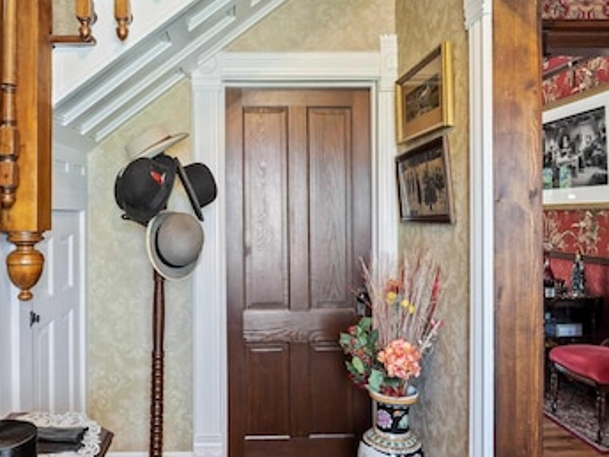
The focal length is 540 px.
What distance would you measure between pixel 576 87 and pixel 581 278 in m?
1.59

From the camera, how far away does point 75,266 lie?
103 inches

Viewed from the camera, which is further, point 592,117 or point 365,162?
point 592,117

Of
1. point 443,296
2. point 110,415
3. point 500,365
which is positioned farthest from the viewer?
point 110,415

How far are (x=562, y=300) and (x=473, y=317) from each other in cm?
271

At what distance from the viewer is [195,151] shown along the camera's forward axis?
2.76 metres

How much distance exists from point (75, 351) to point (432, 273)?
1792 mm

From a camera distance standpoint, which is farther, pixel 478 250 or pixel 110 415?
pixel 110 415

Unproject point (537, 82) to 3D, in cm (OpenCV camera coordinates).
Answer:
(75, -48, 181)

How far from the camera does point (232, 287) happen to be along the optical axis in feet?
9.58

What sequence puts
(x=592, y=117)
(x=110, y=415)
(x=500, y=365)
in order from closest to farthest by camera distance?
(x=500, y=365) → (x=110, y=415) → (x=592, y=117)

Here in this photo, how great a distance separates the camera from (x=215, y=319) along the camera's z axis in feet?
9.06

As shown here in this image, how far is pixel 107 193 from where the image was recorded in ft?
9.07

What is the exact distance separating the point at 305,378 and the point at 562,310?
7.58 ft

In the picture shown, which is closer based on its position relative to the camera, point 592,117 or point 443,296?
point 443,296

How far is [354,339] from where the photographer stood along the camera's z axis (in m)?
2.44

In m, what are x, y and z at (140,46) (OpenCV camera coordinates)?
(-0.61, -0.67, 1.93)

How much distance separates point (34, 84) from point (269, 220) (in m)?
1.81

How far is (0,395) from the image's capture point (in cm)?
181

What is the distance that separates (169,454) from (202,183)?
1457mm

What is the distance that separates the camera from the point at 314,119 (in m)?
2.95

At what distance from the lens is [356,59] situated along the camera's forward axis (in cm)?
286

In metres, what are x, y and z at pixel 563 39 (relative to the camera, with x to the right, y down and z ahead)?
(1.20, -0.88, 2.62)
